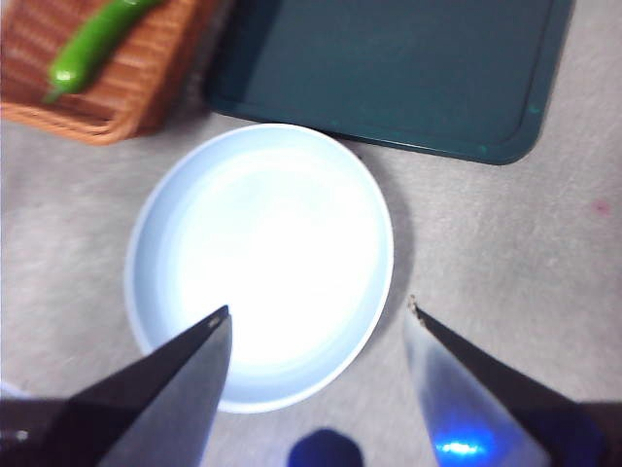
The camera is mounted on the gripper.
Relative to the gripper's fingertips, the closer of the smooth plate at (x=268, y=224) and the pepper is the smooth plate.
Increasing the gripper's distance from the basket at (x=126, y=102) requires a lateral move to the right.
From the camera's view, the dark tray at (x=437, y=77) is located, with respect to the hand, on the right.
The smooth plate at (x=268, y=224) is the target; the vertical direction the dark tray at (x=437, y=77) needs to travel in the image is down.
